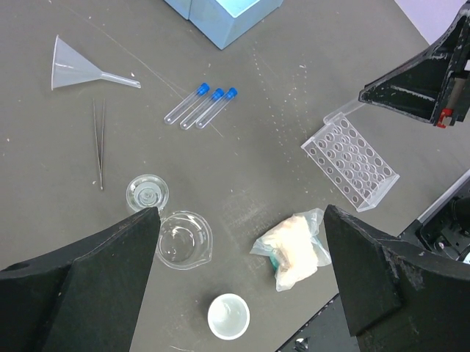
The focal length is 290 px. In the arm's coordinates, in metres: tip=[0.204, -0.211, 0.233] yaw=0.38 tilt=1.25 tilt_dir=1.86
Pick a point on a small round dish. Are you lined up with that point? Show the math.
Small round dish: pixel (185, 238)
Spot straight below the gripper: (192, 254)
Error right in the image ≈ -0.009 m
Error up in the image ≈ 0.018 m
Image right, in the arm's axes = (cos(yaw), sin(yaw)) = (cos(0.38), sin(0.38)) = (0.929, 0.371)
Image up, in the arm's axes = (-sin(yaw), cos(yaw)) = (-0.371, 0.929)
Move = error right × image right + error up × image up = -0.009 × (0.929, 0.371) + 0.018 × (-0.371, 0.929) = (-0.015, 0.013) m
New position = tip + move = (0.204, -0.211) + (-0.015, 0.013) = (0.189, -0.198) m
Distance to move = √((-0.015)² + 0.013²) = 0.01985 m
Lined up (within 0.02 m)? 0.01985 < 0.02, so yes
